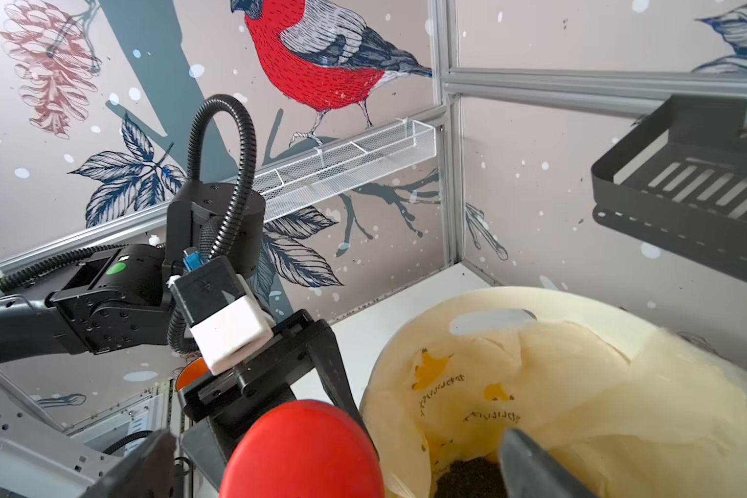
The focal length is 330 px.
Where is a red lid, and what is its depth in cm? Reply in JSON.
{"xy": [301, 496], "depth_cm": 12.5}
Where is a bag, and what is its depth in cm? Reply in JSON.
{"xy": [657, 421], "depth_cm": 26.6}
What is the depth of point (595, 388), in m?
0.316
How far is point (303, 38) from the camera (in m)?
0.577
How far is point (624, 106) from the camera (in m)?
0.386
